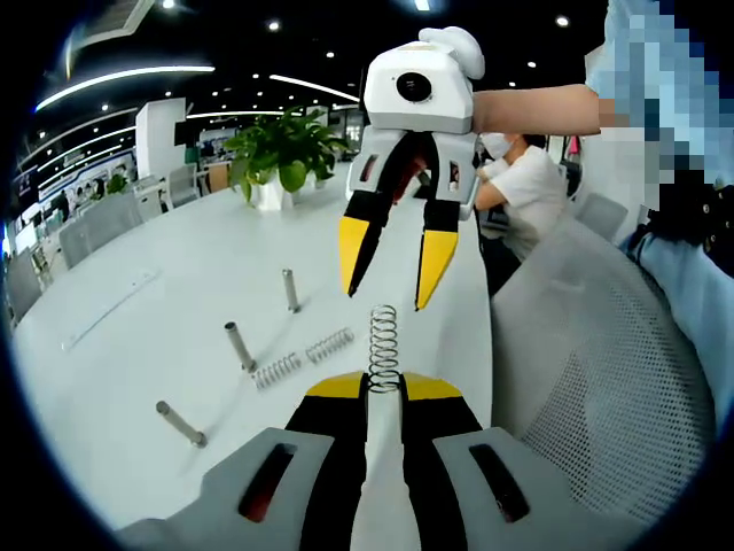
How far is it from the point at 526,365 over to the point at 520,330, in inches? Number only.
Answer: 1.9
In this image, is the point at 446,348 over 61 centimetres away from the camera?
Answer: no
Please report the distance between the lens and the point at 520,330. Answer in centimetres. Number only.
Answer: 23.7
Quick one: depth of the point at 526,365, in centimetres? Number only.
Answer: 20.1
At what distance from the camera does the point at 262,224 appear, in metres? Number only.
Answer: 0.560
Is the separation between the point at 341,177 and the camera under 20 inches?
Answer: no
